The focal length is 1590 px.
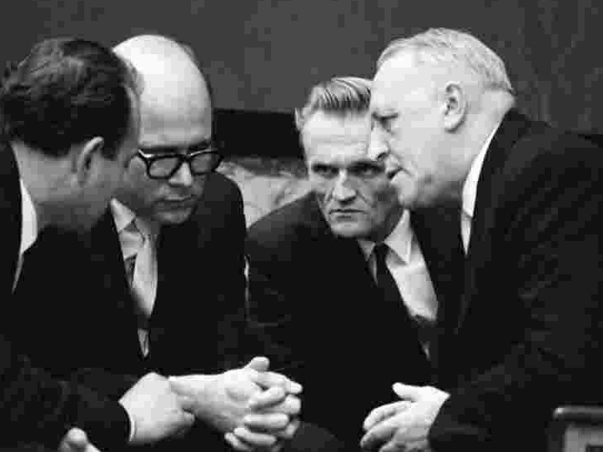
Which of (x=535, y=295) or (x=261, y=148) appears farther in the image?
(x=261, y=148)

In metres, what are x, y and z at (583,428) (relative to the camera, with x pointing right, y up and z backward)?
(0.47, -0.34, -2.66)

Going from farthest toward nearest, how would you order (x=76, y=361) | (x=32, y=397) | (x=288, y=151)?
(x=288, y=151), (x=76, y=361), (x=32, y=397)

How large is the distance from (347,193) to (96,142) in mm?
996

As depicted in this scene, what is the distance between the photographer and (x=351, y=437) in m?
4.49

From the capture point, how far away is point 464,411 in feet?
12.1

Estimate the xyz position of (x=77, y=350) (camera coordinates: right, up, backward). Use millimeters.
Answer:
(-578, -322, -4105)

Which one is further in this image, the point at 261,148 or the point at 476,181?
the point at 261,148

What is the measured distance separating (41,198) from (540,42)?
2929mm

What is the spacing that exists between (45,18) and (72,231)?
204 cm

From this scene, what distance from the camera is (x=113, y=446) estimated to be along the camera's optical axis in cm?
369

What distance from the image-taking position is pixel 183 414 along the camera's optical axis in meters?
3.90

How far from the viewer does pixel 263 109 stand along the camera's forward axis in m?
5.83

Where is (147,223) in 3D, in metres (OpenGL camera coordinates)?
(-0.42, 0.01, -4.30)

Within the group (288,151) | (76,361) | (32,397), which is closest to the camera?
(32,397)

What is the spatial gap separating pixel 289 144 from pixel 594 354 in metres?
2.42

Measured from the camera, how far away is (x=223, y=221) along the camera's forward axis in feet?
14.7

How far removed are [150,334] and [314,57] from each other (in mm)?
1927

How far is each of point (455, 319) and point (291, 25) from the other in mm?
2129

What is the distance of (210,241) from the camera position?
440cm

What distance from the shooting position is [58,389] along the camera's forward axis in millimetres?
3561

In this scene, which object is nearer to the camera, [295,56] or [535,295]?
[535,295]

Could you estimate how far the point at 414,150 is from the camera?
4045 millimetres
